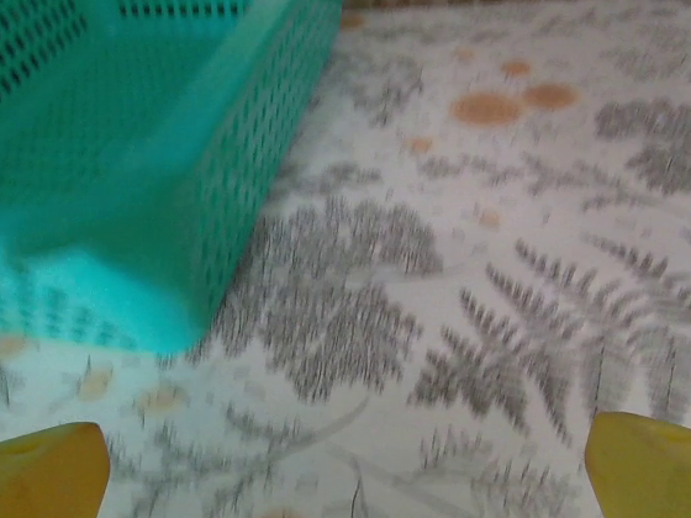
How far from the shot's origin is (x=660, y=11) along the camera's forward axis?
0.356m

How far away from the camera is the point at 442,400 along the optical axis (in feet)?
0.548

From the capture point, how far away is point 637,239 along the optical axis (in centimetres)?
21.0

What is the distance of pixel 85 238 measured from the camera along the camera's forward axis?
0.097 meters

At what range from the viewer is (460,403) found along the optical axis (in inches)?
6.52

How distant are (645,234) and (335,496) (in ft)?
0.563

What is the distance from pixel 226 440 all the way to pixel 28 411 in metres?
0.078

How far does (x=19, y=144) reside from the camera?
0.291 m

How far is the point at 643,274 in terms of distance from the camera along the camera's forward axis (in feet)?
0.647

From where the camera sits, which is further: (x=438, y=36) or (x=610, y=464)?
(x=438, y=36)

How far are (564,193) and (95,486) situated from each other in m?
0.223

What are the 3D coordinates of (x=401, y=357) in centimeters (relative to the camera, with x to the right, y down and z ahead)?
(2.1, 3.7, 17.9)

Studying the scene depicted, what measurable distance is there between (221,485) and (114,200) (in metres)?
0.101

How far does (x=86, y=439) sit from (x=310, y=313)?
114 mm

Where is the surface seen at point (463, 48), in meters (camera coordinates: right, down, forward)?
(0.083, -0.148, 0.340)

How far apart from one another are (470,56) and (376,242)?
0.187m

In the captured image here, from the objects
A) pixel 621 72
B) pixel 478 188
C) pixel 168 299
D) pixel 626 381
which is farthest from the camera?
pixel 621 72

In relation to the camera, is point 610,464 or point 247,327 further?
point 247,327

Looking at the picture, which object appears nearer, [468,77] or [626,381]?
[626,381]

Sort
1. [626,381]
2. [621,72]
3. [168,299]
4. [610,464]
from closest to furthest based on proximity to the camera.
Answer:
1. [610,464]
2. [168,299]
3. [626,381]
4. [621,72]

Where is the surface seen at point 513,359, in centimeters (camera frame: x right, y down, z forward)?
(6.1, 3.7, 17.6)

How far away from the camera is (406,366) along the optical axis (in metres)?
0.176

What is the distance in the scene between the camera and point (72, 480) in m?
0.083
